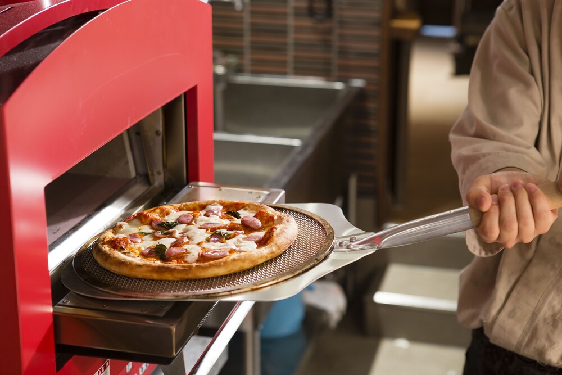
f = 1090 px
how long the round metal pizza pan @ (219, 285) is (metres)? Roughly is fine. Digits only.
=> 0.3
Compute the norm of the vector from the oven opening @ (117, 180) to the round metal pizza pan @ (219, 285). Use metres. Roughly is fine. Digits only.
=> 0.4
